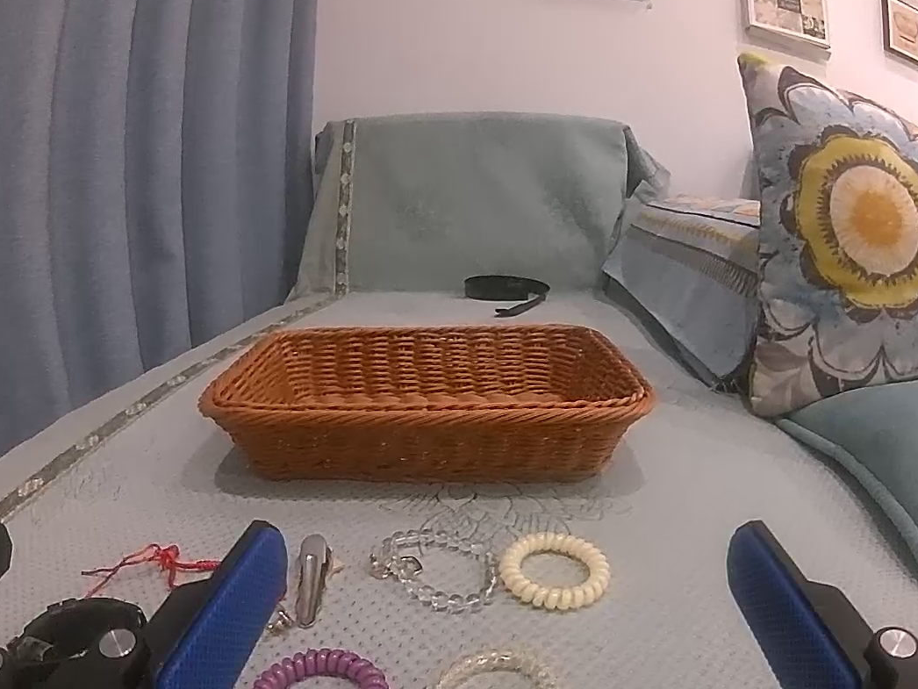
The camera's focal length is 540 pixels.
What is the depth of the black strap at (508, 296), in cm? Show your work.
Physical size: about 17.3 cm
Edge pixels: (466, 296), (546, 296)
Size in the image = 546 - 466 = 80 px
Depth = focal length * physical size / size in the image = 540 * 17.3 / 80 = 116.8 cm
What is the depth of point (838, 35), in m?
1.233
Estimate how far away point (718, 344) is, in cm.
62.0
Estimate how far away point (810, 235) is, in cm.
43.8
